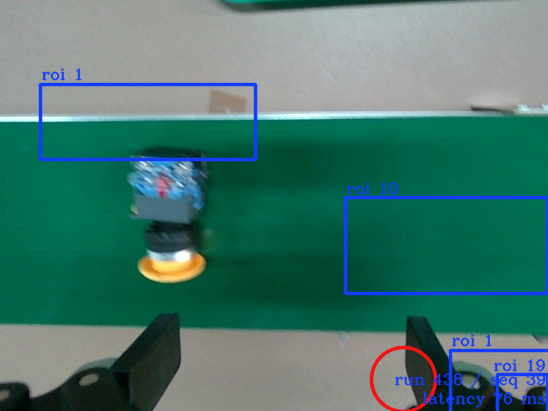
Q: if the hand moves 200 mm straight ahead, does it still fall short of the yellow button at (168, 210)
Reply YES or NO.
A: NO
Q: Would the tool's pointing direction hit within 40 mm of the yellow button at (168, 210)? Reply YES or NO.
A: NO
